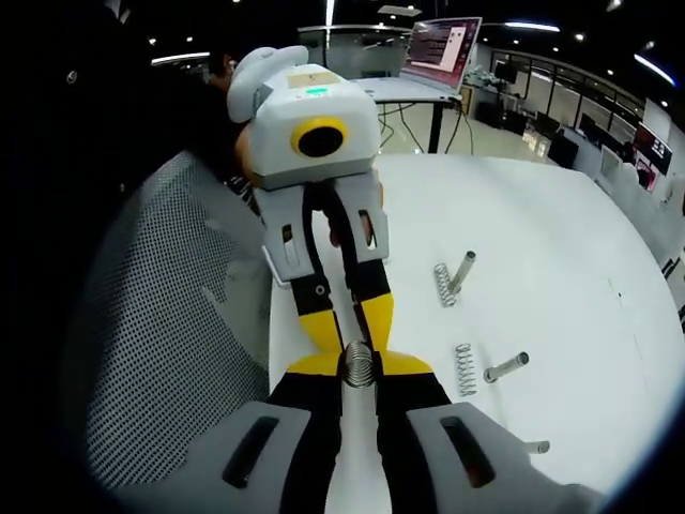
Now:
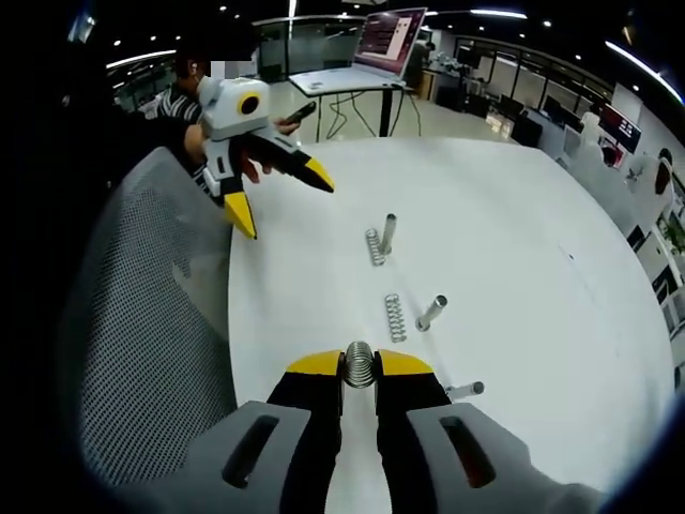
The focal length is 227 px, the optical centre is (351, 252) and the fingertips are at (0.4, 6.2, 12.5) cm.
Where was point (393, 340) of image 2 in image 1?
[461, 392]
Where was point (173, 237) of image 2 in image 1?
[203, 249]
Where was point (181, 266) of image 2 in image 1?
[212, 280]
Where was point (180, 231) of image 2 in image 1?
[210, 244]
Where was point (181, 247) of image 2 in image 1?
[211, 261]
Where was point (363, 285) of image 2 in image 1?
[430, 328]
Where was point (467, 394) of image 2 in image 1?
[533, 453]
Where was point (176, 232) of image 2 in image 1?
[205, 245]
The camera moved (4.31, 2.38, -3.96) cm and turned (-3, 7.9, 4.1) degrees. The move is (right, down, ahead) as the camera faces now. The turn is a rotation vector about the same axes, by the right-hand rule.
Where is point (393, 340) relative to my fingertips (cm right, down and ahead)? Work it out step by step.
Same point in image 1: (461, 392)
Lens distortion: too large to triangulate
Estimated depth: about 21.7 cm
Right of the camera: about 4.4 cm
Down from the camera: about 9.0 cm
Offset = (right, down, depth) - fingertips = (4.4, 9.0, 21.7) - (0.4, 6.2, 12.5) = (4.0, 2.8, 9.2) cm
Between the fingers? no
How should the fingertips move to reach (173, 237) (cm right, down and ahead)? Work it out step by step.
Same point in image 1: (203, 249)
Lens distortion: too large to triangulate
Estimated depth: about 21.6 cm
Right of the camera: about -21.9 cm
Down from the camera: about -1.9 cm
Offset = (right, down, depth) - fingertips = (-21.9, -1.9, 21.6) - (0.4, 6.2, 12.5) = (-22.3, -8.1, 9.1) cm
Between the fingers? no
